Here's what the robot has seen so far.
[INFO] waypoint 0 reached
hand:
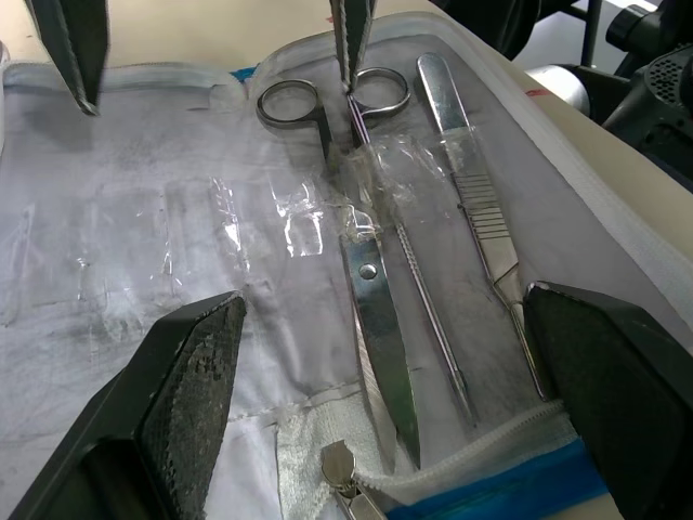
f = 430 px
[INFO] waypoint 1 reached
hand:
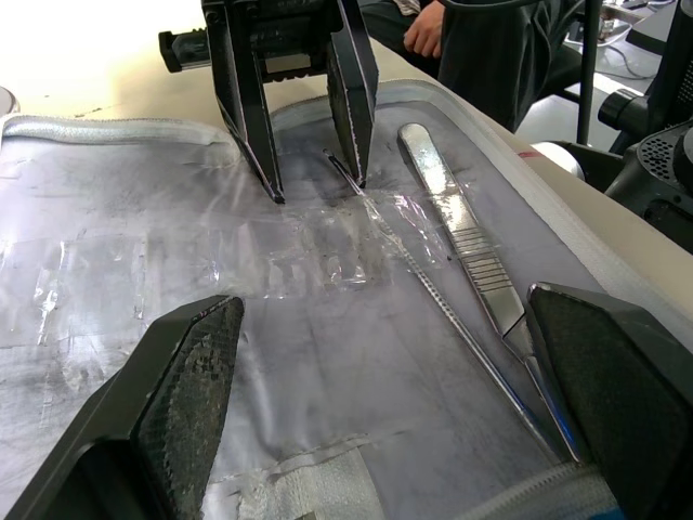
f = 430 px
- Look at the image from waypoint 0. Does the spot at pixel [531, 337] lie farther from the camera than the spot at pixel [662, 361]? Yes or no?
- yes
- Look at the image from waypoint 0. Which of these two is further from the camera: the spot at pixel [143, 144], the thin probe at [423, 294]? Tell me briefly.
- Farther: the spot at pixel [143, 144]
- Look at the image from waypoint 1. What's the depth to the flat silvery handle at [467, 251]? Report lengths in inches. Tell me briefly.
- 4.5 in.
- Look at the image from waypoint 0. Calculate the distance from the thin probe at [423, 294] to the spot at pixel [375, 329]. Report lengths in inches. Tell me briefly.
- Estimated: 0.6 in.
